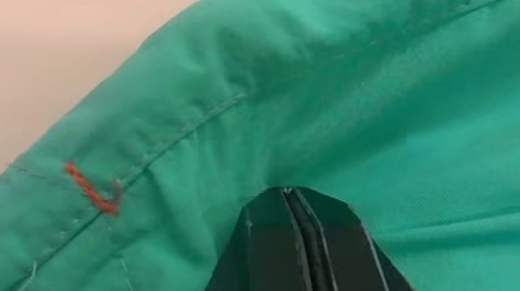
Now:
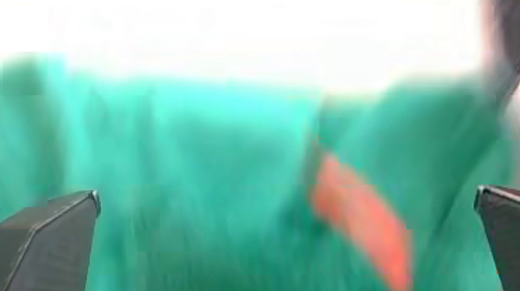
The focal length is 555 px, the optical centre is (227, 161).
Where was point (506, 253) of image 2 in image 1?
on the gripper
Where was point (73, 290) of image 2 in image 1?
on the gripper
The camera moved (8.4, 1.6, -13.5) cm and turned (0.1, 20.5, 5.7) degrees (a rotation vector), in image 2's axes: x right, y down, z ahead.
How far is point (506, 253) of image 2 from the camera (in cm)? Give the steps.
Match in image 1: it moves with the camera, so can't triangulate
Depth by eye ≈ 9.3 cm
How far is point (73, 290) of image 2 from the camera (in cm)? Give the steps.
Match in image 1: it moves with the camera, so can't triangulate
Depth by eye ≈ 8.6 cm
